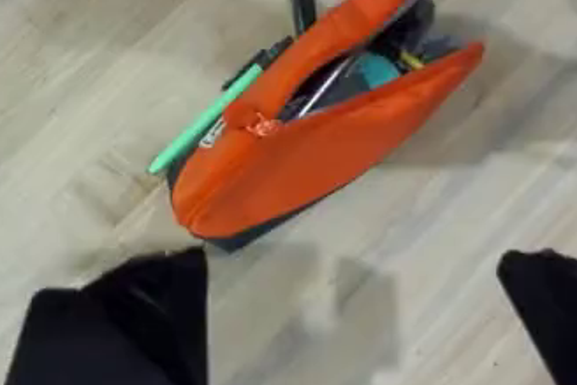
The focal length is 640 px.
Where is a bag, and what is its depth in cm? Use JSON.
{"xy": [278, 155], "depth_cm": 38.7}
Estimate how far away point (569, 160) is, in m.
0.485
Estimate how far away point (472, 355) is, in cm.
46.4
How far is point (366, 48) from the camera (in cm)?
45.9
